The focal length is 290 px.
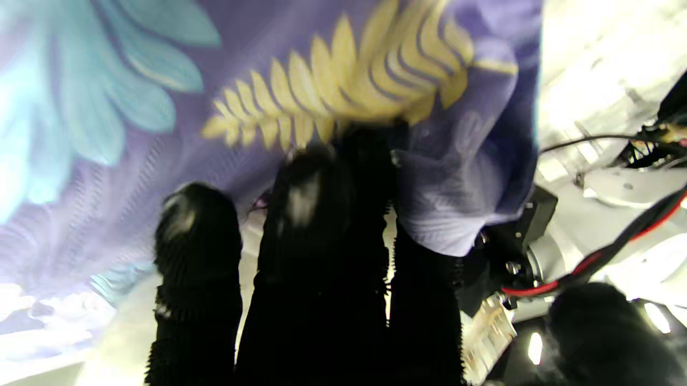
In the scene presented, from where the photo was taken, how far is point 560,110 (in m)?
0.228

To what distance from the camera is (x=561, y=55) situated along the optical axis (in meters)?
0.151
